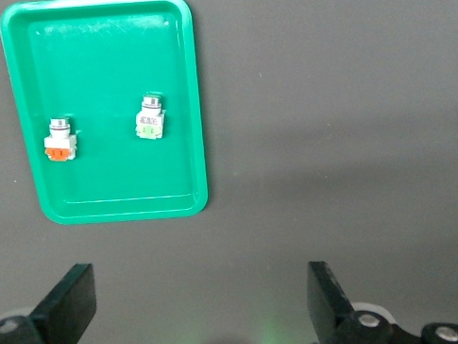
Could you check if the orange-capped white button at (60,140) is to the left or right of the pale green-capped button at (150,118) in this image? Left
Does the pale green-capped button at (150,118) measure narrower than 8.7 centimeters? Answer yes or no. Yes
